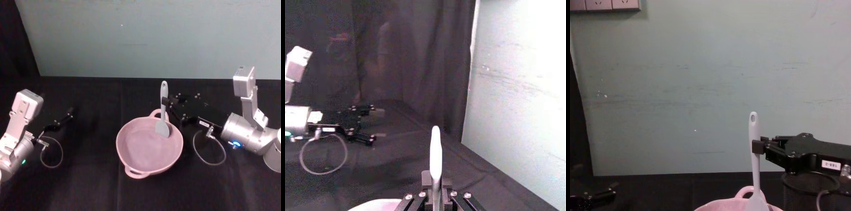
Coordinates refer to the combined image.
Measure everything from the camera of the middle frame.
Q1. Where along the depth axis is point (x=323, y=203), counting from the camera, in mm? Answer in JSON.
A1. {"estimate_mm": 349}

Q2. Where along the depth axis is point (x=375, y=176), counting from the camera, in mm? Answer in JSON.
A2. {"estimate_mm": 428}

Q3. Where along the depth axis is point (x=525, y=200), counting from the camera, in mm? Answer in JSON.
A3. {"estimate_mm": 393}

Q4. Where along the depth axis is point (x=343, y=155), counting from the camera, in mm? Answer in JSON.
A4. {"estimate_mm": 488}

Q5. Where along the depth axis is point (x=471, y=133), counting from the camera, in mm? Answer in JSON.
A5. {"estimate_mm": 992}

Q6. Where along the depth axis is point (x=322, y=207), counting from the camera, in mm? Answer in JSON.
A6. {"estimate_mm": 340}

